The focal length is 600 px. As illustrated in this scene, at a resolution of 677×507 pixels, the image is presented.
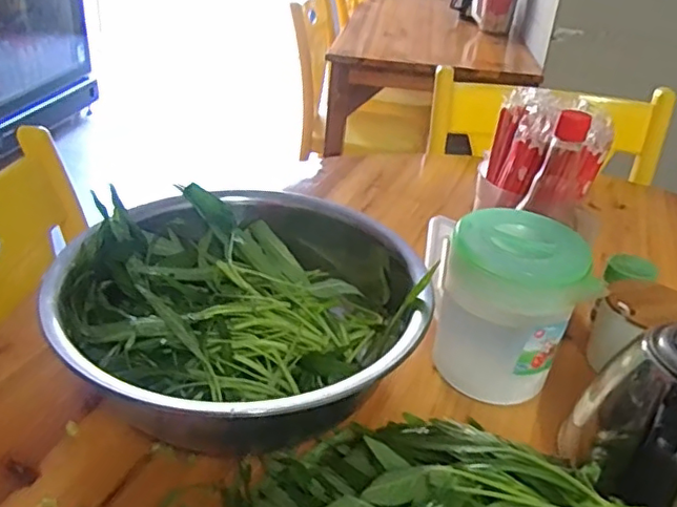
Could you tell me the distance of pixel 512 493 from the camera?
37.9 cm

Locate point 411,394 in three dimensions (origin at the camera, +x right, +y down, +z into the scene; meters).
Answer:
(0.063, 0.126, 0.555)

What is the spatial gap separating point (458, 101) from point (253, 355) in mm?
728

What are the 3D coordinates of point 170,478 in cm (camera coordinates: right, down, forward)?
(-12.7, 16.7, 45.2)

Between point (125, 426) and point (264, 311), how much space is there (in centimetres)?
14.7

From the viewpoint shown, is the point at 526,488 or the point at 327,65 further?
the point at 327,65

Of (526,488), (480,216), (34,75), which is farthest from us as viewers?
(34,75)

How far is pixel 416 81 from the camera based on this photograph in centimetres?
153.4

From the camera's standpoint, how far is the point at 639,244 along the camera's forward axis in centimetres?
83.4

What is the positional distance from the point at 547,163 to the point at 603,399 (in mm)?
234

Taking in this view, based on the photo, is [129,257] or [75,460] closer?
[75,460]

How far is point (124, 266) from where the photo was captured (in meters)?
0.584

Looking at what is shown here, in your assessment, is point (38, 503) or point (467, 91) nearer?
point (38, 503)

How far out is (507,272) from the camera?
0.498 meters

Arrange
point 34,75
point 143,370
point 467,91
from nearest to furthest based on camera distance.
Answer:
point 143,370 < point 467,91 < point 34,75

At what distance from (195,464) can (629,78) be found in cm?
147.2

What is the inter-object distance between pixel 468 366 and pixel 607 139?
0.870ft

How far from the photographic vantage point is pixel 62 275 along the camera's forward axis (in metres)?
0.498

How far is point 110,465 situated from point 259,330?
6.12 inches

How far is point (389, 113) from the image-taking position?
1804 millimetres

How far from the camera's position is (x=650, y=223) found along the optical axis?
884mm

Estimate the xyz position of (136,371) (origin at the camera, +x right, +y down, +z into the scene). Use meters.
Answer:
(-0.165, 0.094, 0.481)

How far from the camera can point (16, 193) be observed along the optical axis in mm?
657
